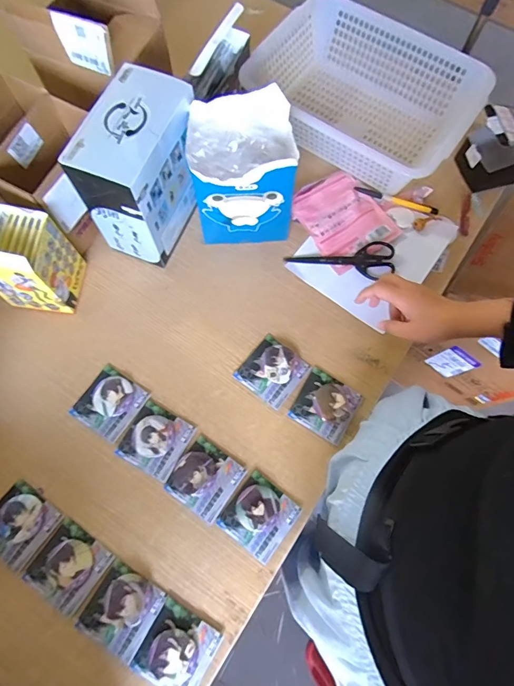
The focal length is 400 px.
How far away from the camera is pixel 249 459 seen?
56.0 cm

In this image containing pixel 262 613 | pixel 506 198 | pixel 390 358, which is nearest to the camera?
pixel 390 358

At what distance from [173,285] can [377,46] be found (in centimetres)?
55.7

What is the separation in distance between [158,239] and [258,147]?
19.4 centimetres

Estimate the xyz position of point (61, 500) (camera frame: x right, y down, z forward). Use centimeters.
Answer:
(-26.2, 21.1, 54.0)

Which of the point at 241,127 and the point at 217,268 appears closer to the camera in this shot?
the point at 241,127

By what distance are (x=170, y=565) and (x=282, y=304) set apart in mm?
394

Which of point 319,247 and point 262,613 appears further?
point 262,613

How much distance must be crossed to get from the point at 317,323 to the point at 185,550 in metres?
0.367

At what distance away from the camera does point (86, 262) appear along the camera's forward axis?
2.110 feet

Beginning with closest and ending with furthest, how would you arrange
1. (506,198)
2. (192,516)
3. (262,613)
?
(192,516) < (506,198) < (262,613)

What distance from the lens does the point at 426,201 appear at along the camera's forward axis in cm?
68.2

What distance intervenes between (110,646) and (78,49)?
0.792 metres

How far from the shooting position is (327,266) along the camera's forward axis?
2.118ft

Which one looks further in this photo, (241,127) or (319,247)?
(319,247)

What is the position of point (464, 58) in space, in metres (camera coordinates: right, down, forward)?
(0.333, -0.457, 0.648)

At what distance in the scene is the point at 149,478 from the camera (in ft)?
1.808

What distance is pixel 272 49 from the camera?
68.3 centimetres

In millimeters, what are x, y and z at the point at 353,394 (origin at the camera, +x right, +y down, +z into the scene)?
(139, 74, 583)

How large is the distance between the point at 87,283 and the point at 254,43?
639 mm

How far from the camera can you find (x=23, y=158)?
1.867 ft

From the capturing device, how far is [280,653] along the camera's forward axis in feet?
3.537

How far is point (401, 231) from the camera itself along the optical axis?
0.662 metres
